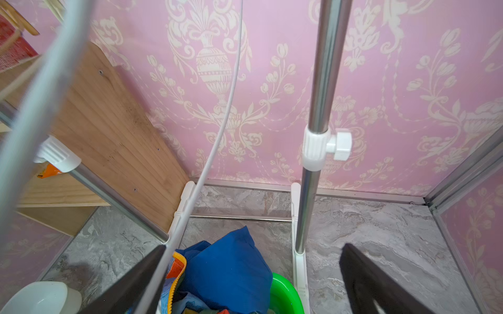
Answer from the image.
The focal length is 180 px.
**how far in front of the tool tip is the green basket at 283,293, along the approach
Use inches. Tell me briefly.**
Around 5.6 inches forward.

**Which way, and how far, should the hand shift sideways to be centered on the green basket at 283,293? Use inches. Tell me briefly.**
Approximately 2.5 inches to the right.

